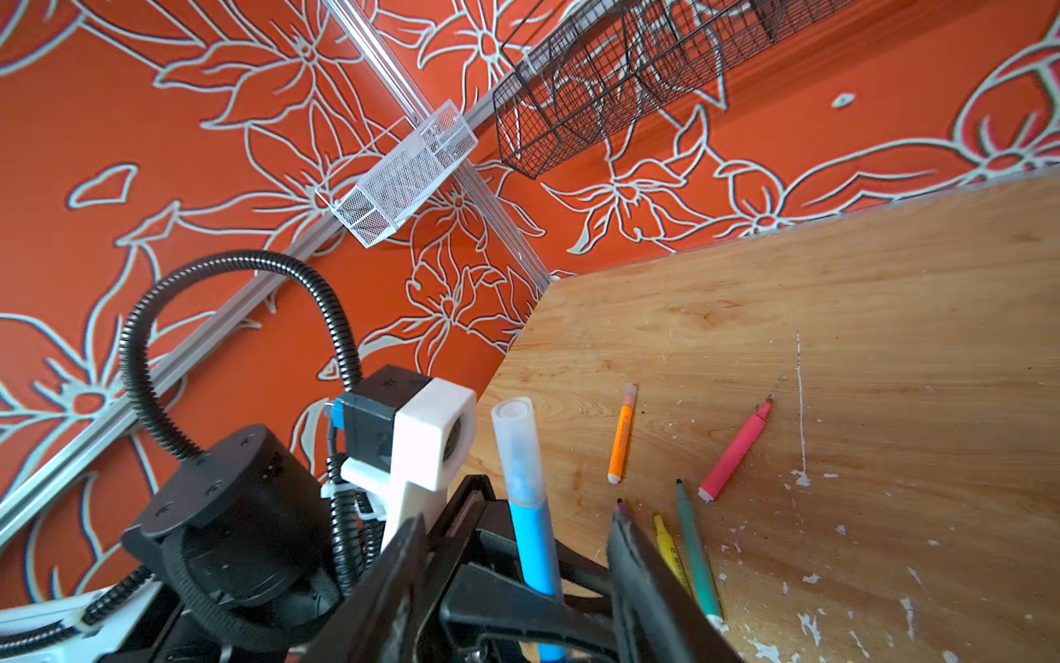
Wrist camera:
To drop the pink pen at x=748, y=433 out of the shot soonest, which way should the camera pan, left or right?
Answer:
left
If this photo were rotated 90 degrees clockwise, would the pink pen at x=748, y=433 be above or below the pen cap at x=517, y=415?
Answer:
below
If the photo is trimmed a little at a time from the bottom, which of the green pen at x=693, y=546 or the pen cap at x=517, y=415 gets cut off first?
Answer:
the green pen
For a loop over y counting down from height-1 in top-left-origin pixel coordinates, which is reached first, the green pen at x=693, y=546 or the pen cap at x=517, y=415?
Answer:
the green pen
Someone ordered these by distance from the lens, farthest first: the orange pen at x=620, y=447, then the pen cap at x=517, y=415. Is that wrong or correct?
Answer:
correct
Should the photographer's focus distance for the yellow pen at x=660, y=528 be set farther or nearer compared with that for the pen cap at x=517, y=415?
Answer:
farther
